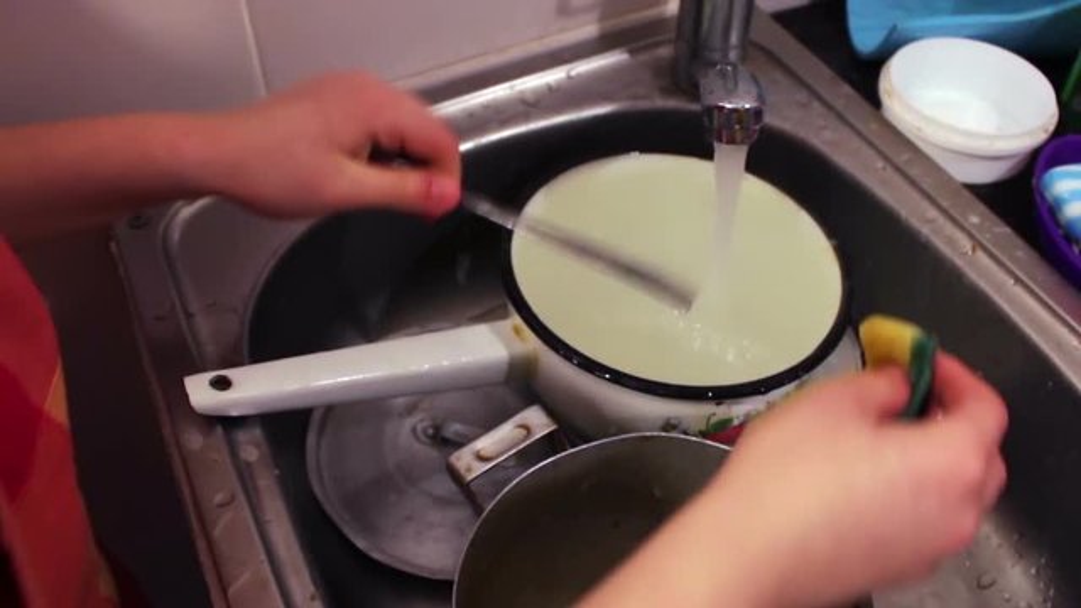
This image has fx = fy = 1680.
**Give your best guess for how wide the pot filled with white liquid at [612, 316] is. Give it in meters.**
0.146 m

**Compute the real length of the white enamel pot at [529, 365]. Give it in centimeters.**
35.2 cm

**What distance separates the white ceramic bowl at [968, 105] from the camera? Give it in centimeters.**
105.8 cm

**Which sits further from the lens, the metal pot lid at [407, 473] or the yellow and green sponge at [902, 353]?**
the metal pot lid

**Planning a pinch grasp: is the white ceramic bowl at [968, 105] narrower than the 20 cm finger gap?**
yes

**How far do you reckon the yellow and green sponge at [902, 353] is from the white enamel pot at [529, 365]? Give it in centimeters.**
23.7 cm

